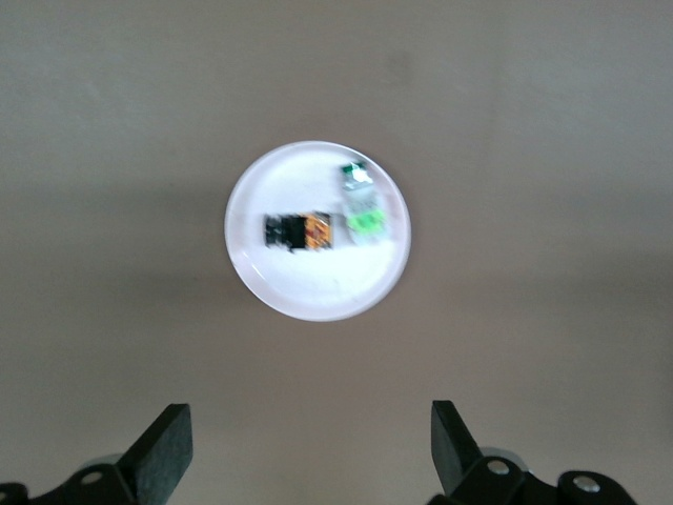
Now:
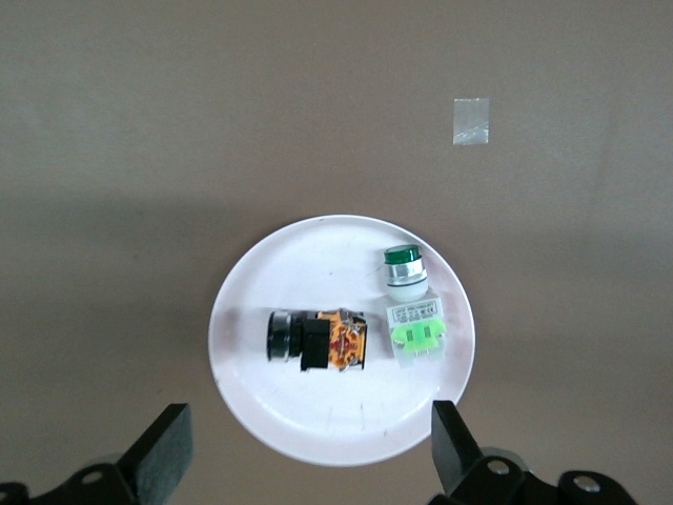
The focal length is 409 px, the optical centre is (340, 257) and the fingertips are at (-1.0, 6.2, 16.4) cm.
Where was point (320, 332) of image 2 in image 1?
[300, 224]
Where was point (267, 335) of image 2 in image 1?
[265, 230]
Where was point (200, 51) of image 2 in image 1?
[202, 33]
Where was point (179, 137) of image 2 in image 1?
[193, 96]
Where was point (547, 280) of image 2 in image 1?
[461, 182]
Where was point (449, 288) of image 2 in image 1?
[390, 191]
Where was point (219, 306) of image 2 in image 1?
[231, 214]
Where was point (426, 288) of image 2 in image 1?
[371, 191]
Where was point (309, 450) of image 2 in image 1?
[301, 311]
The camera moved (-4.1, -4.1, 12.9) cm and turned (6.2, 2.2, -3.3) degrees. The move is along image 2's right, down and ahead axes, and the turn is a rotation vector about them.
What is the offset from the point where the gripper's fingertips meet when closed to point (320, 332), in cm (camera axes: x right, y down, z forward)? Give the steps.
In image 1: (300, 224)
Lens distortion: small
With the camera's turn undone = (300, 224) rotated by (-6.2, -2.2, 3.3) degrees = (285, 266)
Parallax in y = 266 - 332 = -66 px
Pixels from centre = 266 - 257 = 9 px
Depth = (focal length * move down - pixels from centre * move ahead) / parallax = (409 * (-4.1) - 9 * 12.9) / (-66) = (-1676.9 - 116.1) / (-66) = -1793 / (-66) = 27.2 cm
Right of the camera = (x - centre x) * depth / focal length = (320 - 340) * 27.2 / 409 = -1.3 cm
Down from the camera = (y - centre y) * depth / focal length = (332 - 257) * 27.2 / 409 = 5.0 cm
Offset = (right, down, depth) - fingertips = (-1.3, 5.0, 27.2) - (-1.0, 6.2, 16.4) = (-0.3, -1.2, 10.8) cm
Would closing now pinch that exact spot? no
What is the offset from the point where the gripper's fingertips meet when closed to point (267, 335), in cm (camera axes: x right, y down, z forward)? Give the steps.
In image 1: (265, 230)
Lens distortion: small
With the camera's turn undone = (265, 230) rotated by (-6.2, -2.2, 3.3) degrees = (249, 269)
Parallax in y = 269 - 335 = -66 px
Pixels from centre = 269 - 257 = 12 px
Depth = (focal length * move down - pixels from centre * move ahead) / parallax = (409 * (-4.1) - 12 * 12.9) / (-66) = (-1676.9 - 154.8) / (-66) = -1831.7 / (-66) = 27.8 cm
Right of the camera = (x - centre x) * depth / focal length = (267 - 340) * 27.8 / 409 = -5.0 cm
Down from the camera = (y - centre y) * depth / focal length = (335 - 257) * 27.8 / 409 = 5.3 cm
Offset = (right, down, depth) - fingertips = (-5.0, 5.3, 27.8) - (-1.0, 6.2, 16.4) = (-4.0, -0.9, 11.4) cm
Would closing now pinch that exact spot? no
